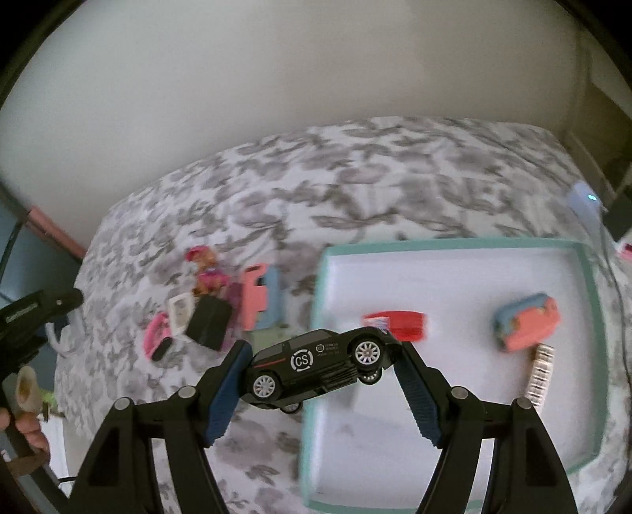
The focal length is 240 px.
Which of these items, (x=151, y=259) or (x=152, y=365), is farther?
(x=151, y=259)

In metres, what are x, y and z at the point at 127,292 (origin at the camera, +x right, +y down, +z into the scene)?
(-0.354, 0.026, 0.343)

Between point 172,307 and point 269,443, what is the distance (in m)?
0.187

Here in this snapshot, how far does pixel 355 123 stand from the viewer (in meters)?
0.348

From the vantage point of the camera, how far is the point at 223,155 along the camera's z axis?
425 mm

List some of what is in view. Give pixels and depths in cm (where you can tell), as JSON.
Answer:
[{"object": "flowered bed", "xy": [356, 174], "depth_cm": 29.3}, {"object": "teal tray", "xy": [593, 299]}, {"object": "red bottle", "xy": [399, 324], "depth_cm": 18.2}, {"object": "black car", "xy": [316, 362], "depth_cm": 9.1}]

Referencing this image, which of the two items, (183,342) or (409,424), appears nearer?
(409,424)

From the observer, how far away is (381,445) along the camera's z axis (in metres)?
0.161

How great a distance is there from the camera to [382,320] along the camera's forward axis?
0.615 ft

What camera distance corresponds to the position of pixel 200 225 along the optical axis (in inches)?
13.41

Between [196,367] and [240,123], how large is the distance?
454mm

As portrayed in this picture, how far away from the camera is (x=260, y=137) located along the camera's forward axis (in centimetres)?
43.7

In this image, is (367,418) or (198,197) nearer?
(367,418)

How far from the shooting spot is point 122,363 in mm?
278

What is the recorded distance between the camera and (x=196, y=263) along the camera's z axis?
26.8cm

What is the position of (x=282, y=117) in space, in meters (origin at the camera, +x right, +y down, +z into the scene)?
(-0.074, -0.314, 0.397)

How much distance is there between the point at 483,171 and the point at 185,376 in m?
0.451
